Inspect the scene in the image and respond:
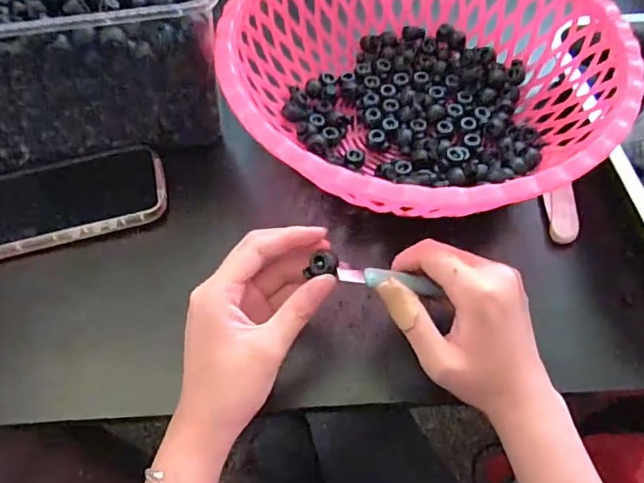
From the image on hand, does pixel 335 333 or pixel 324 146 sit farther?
pixel 324 146

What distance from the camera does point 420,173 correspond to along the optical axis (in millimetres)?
405

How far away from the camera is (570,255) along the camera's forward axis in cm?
41.5

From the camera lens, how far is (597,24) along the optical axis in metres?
0.404

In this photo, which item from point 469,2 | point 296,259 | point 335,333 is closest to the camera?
point 296,259

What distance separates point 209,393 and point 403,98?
0.302 m

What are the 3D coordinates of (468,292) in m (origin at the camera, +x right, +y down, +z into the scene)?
(0.083, 0.029, 0.288)

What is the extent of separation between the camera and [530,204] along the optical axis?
419 millimetres

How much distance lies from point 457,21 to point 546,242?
235mm

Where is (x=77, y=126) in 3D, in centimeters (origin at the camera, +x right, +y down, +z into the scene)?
(-19.5, -9.2, 42.4)

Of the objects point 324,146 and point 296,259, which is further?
point 324,146

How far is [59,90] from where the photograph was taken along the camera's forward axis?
0.389m

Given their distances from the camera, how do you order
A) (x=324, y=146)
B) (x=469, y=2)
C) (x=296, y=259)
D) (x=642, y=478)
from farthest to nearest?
(x=642, y=478)
(x=469, y=2)
(x=324, y=146)
(x=296, y=259)

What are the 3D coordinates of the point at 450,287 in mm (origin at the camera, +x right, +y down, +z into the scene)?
(75, 27, 296)

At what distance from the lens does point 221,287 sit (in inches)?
11.70

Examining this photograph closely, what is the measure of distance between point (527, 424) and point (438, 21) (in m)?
0.380

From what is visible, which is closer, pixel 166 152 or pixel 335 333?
pixel 335 333

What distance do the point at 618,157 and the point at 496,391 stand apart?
213 millimetres

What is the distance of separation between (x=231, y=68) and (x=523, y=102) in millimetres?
264

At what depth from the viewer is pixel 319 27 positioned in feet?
1.603

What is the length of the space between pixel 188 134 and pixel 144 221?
88 mm

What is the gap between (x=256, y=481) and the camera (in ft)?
2.496

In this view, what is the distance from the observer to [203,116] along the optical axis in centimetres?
43.8
